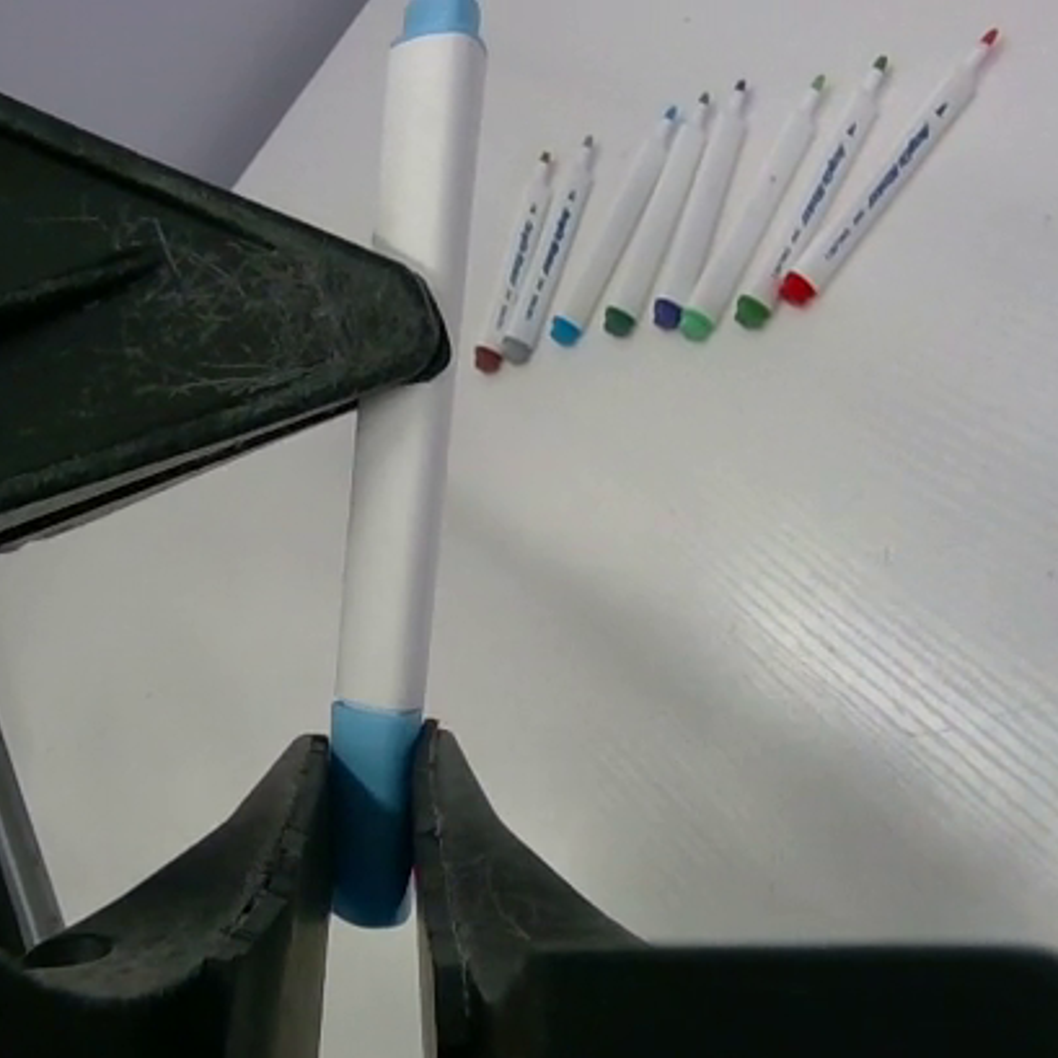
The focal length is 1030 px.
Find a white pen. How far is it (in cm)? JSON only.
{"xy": [632, 195], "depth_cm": 42.5}
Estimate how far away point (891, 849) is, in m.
0.289
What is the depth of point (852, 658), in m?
0.313
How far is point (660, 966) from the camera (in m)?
0.035
